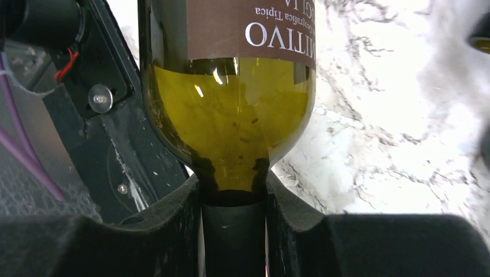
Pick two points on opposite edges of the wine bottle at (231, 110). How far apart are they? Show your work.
Actual span ≈ 6.3 cm
Endpoints: (147, 110), (311, 110)
Span in pixels = 311 − 147 = 164 px
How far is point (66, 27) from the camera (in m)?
0.240
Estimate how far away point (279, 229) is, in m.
0.077
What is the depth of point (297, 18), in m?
0.087
